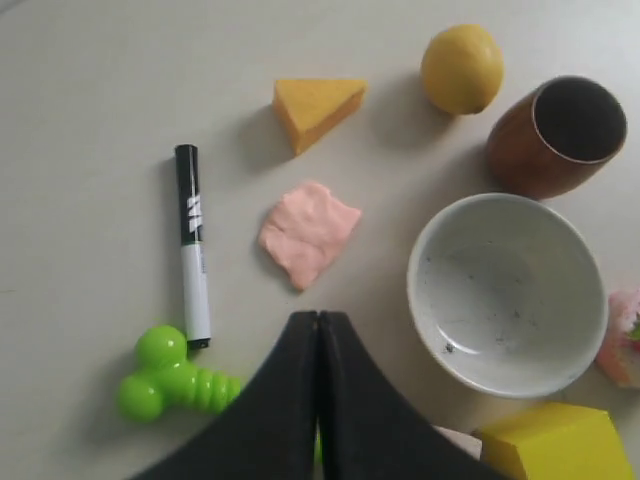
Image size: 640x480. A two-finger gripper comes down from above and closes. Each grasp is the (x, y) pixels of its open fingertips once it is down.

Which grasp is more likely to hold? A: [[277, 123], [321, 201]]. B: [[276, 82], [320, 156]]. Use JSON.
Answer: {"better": "B", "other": "finger_hits_object"}

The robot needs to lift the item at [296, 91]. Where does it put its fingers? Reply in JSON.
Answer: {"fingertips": [[296, 77], [336, 151]]}

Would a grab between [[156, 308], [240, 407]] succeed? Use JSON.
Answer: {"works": true}

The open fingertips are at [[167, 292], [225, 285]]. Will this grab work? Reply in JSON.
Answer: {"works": true}

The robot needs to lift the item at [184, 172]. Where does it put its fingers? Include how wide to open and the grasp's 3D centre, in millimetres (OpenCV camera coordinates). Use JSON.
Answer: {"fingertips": [[164, 271], [226, 278]], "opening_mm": 43, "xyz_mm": [-86, 40, 345]}

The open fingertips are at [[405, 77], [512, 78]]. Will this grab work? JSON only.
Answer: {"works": true}

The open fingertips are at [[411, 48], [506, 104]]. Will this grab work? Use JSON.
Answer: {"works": true}

